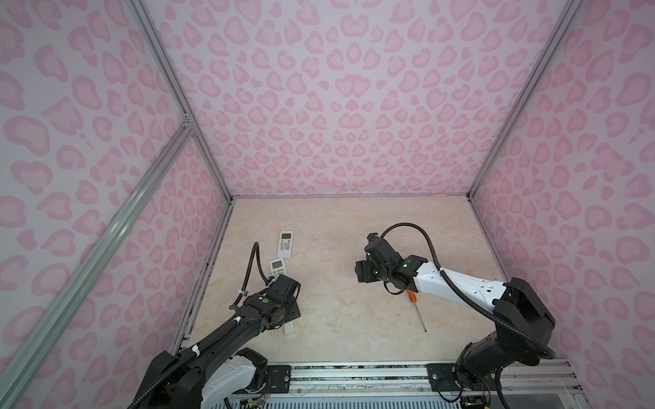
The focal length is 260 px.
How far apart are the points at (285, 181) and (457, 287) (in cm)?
89.1
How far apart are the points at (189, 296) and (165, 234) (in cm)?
26.6
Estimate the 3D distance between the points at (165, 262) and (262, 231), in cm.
36.6
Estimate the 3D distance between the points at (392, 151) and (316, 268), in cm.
58.1
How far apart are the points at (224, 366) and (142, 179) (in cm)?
56.1
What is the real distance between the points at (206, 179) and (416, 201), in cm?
94.9
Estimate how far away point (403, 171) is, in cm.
117.2
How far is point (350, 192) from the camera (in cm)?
125.9
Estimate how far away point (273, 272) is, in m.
0.954
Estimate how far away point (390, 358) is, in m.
0.789
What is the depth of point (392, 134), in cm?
103.2
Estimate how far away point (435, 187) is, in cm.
123.9
